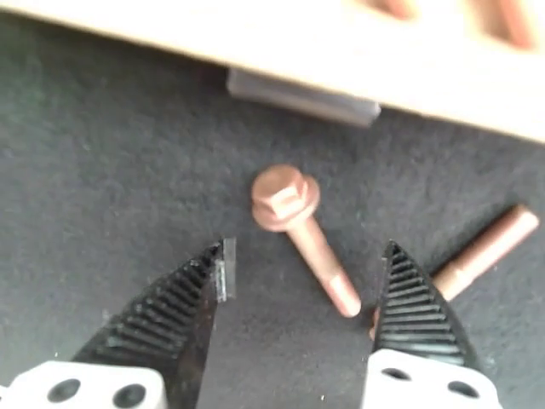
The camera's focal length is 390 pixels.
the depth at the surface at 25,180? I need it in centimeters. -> 13.3
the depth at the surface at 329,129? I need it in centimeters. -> 11.0
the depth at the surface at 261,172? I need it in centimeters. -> 12.0
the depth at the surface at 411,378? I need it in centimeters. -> 7.3
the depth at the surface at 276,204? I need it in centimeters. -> 11.6
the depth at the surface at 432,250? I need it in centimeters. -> 12.8
